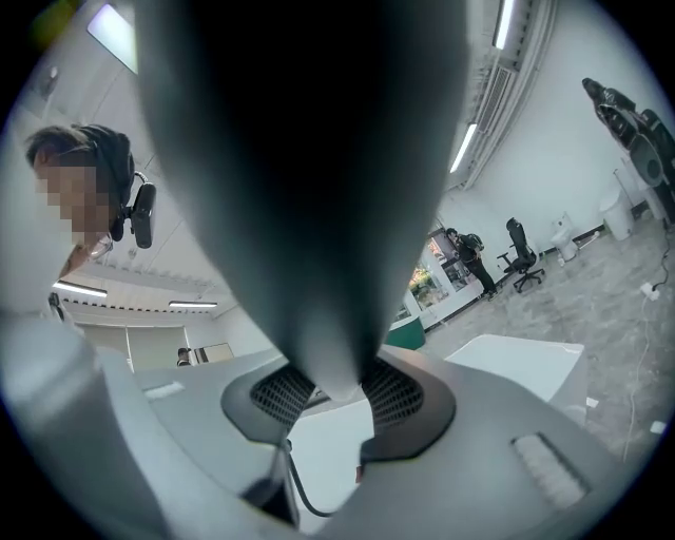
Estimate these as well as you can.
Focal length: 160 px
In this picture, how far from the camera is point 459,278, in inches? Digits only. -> 129.1
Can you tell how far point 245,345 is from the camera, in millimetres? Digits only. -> 3895
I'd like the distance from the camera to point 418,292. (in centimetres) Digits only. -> 350.5
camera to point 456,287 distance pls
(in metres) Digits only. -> 3.219
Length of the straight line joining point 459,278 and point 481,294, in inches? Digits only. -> 25.6
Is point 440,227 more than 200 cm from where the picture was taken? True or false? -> true
